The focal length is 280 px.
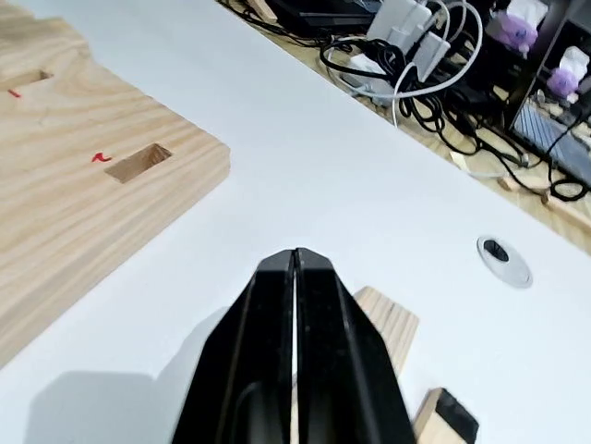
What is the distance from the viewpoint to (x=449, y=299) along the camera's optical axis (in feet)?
0.663

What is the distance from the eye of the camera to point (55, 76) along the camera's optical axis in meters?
0.165

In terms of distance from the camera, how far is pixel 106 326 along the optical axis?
0.396ft

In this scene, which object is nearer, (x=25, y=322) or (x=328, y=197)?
(x=25, y=322)

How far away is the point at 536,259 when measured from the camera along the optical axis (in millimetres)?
278

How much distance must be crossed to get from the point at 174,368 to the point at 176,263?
52mm

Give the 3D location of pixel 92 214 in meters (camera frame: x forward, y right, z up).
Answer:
(0.123, -0.088, 0.011)

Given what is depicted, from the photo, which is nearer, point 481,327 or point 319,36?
point 481,327

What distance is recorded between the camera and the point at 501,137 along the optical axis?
521 millimetres

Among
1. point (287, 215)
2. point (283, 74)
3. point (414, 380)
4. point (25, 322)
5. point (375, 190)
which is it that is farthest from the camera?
point (283, 74)

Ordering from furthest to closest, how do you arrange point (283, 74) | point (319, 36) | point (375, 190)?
point (319, 36) → point (283, 74) → point (375, 190)

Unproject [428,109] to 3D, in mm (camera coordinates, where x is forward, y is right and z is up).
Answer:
(403, 190, 185)

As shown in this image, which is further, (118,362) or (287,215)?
(287,215)

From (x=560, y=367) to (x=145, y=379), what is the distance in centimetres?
26.6

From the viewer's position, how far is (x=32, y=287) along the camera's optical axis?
100mm

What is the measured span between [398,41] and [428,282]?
0.398 meters

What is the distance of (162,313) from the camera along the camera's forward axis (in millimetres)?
131

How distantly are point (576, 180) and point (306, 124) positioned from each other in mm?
571

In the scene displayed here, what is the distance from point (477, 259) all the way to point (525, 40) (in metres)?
0.960

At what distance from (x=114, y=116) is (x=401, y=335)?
0.201 metres

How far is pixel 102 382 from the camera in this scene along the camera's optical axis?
10.9cm

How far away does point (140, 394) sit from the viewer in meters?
0.111

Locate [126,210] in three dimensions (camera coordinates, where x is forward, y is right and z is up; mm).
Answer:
(129, -78, 13)
